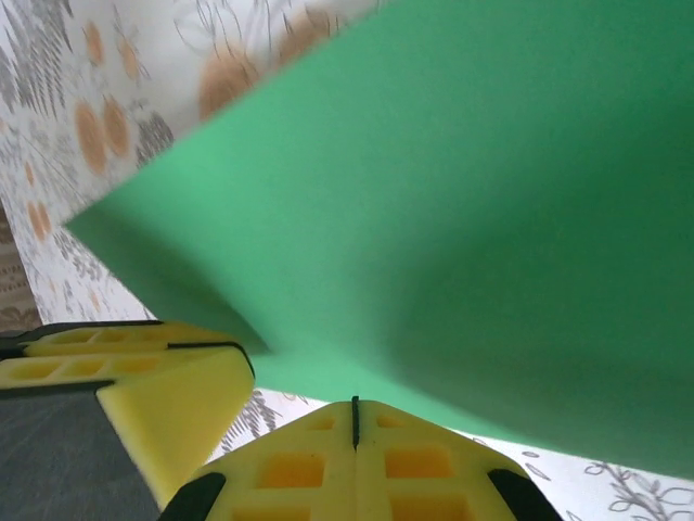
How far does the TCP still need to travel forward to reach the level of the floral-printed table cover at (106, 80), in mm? 154 mm
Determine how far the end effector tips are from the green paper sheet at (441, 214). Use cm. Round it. 5 cm
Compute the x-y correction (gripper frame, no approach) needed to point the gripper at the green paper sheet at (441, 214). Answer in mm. Right by 17 mm, then up by 44 mm
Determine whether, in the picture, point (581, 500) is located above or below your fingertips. Below
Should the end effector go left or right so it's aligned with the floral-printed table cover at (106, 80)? Left
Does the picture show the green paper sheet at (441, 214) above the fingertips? Yes
